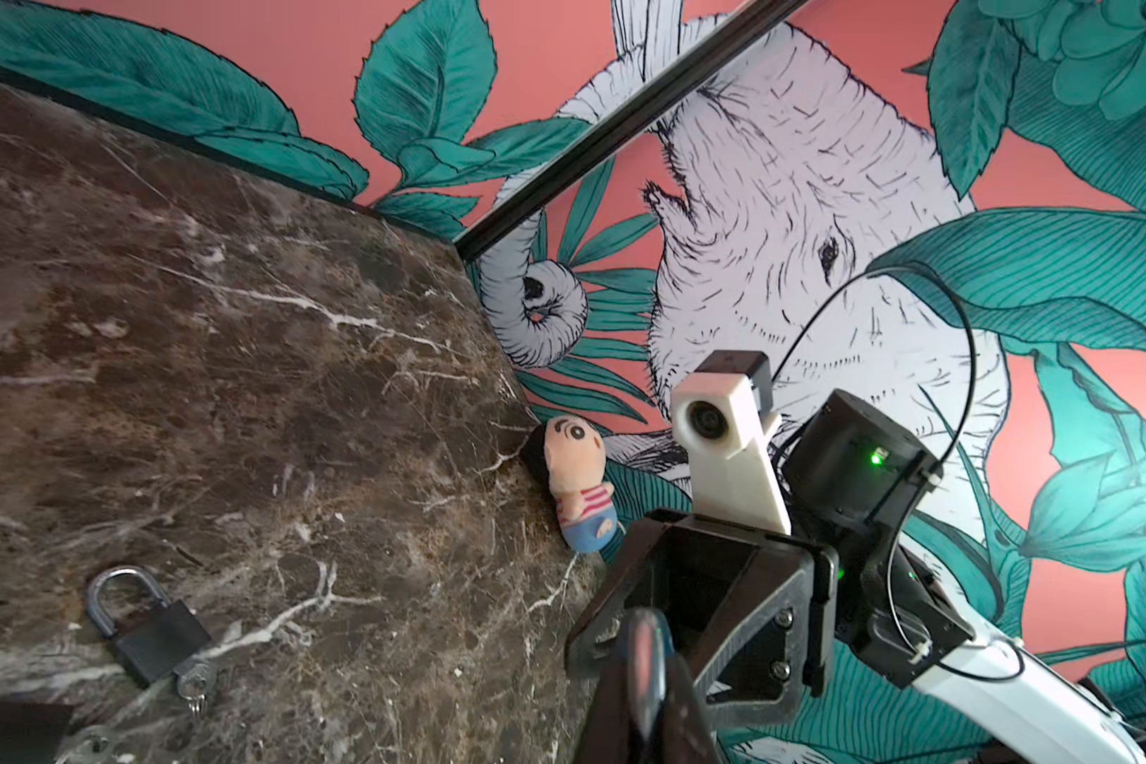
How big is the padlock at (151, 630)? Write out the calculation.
Physical size ≈ 6.0 cm
Endpoints: (107, 570), (177, 665)
Size in the image = √((177 − 107)² + (665 − 570)²) = 118 px
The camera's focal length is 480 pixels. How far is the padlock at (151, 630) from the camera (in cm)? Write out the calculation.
Depth = focal length × physical size ÷ size in the image = 480 × 6.0 ÷ 118 = 24.4 cm
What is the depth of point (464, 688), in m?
0.408
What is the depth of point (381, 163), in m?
0.583
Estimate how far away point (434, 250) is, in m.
0.682
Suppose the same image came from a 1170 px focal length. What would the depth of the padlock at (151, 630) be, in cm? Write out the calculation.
Depth = focal length × physical size ÷ size in the image = 1170 × 6.0 ÷ 118 = 59.5 cm
